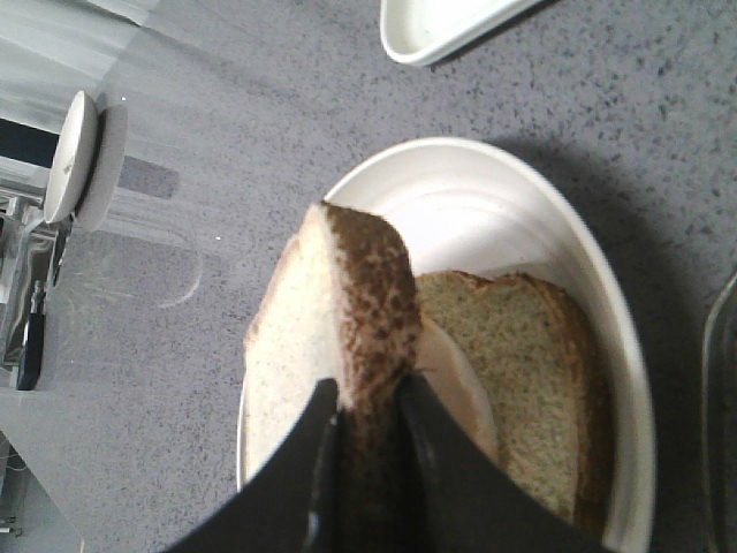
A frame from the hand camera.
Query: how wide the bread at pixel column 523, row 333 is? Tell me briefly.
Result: 31 millimeters or so.
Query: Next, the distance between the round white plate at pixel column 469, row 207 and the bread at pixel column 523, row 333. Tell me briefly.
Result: Estimated: 55 millimeters.
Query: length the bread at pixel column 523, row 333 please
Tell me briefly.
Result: 66 millimeters or so.
